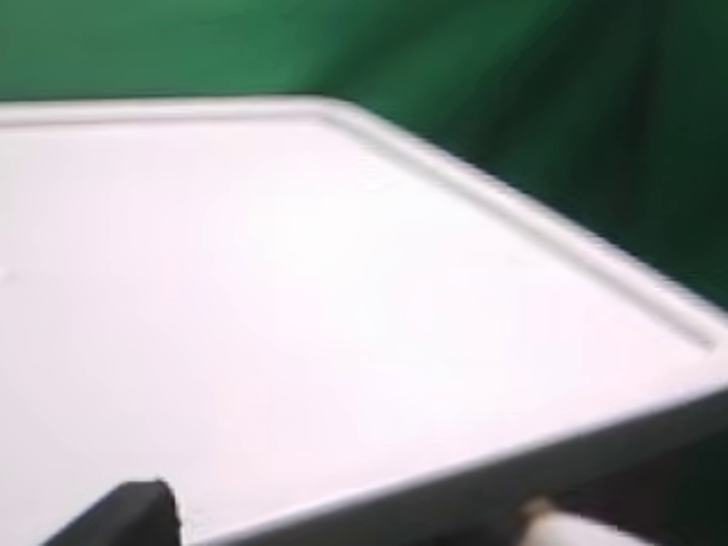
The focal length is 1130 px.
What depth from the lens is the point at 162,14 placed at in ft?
1.674

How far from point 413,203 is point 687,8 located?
215 mm

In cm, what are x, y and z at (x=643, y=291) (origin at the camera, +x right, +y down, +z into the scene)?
(10.6, 0.7, 42.0)

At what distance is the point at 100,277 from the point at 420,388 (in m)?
0.113

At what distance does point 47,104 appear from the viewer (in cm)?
50.5

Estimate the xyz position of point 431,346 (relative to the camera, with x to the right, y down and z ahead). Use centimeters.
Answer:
(2.2, 2.4, 36.9)

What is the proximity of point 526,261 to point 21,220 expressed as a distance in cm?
18.4

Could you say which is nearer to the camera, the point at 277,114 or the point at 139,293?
the point at 139,293

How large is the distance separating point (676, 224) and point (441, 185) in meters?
0.178

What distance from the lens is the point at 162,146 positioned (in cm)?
49.6

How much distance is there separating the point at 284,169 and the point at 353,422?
0.199m

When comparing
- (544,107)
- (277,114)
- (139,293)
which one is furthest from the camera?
(544,107)

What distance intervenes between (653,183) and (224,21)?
0.257 m

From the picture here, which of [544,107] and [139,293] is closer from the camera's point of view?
[139,293]

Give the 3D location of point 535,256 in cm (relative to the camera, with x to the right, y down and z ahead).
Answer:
(6.8, -0.6, 44.8)

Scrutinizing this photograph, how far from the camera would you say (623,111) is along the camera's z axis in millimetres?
649

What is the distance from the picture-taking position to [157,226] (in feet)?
1.392

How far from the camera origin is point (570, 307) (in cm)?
41.1

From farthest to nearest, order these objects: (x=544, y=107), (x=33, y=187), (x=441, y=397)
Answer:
1. (x=544, y=107)
2. (x=33, y=187)
3. (x=441, y=397)

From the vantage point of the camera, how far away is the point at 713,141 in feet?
1.902

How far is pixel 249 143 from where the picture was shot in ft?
1.698

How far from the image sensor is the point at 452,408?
335 mm
